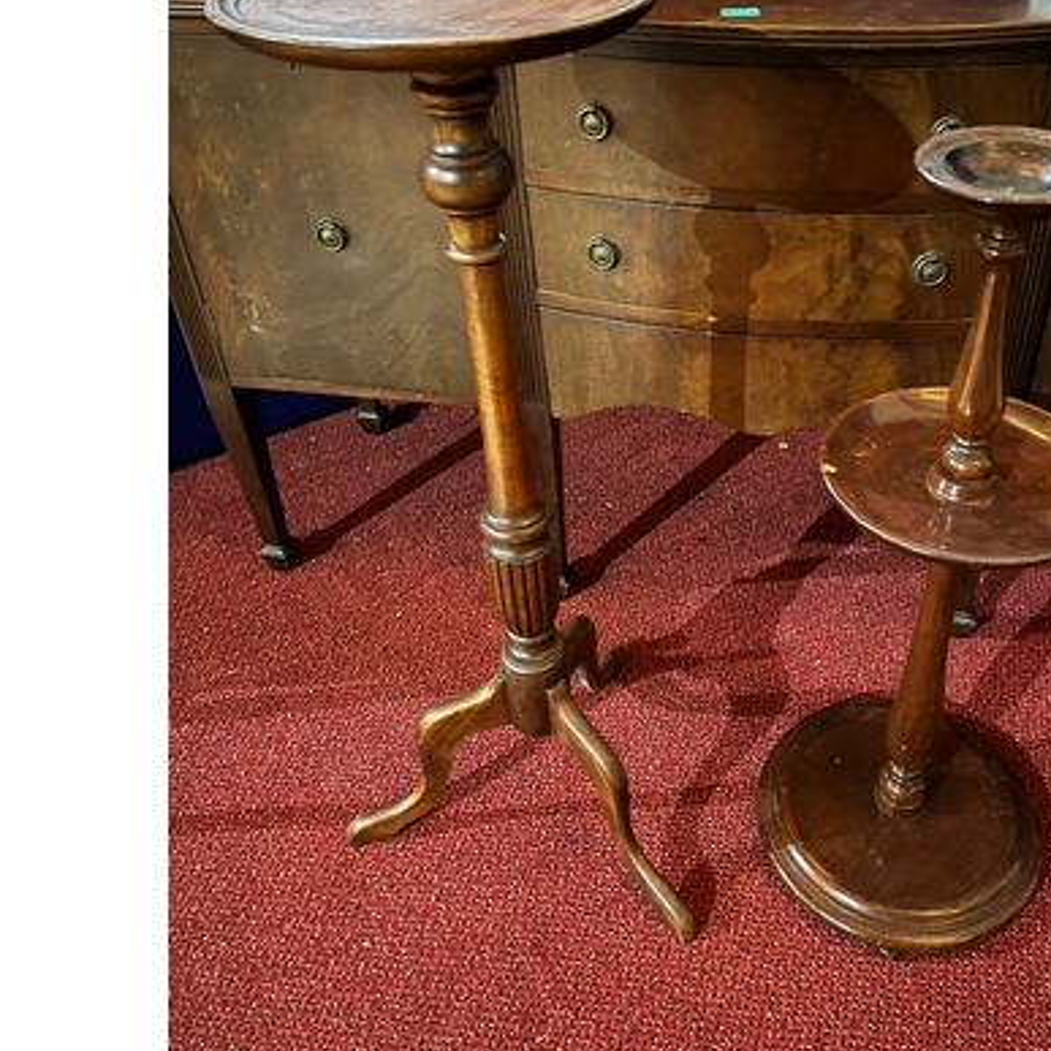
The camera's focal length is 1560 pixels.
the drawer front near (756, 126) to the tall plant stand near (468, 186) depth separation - 0.27 metres
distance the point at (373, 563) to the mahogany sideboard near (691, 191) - 0.78 metres
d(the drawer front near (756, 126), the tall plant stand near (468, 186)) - 0.40 metres
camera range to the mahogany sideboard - 1.69 metres
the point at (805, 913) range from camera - 1.68 metres
